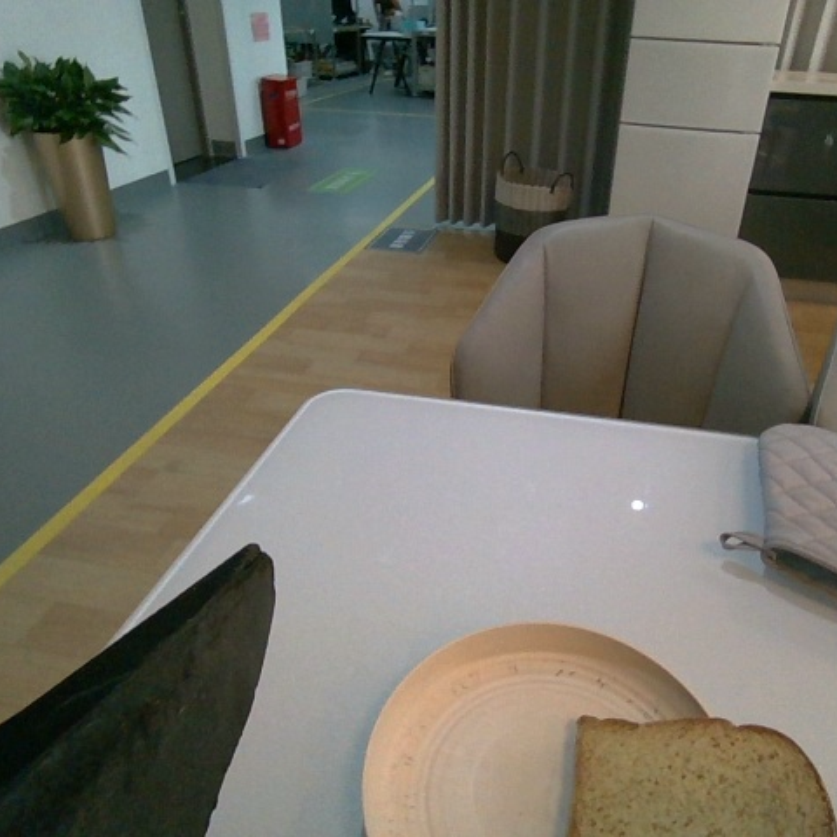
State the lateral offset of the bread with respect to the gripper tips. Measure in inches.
right: 4.4

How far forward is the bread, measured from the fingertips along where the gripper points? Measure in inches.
6.5

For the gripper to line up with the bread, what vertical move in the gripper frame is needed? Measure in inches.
down: 11.9

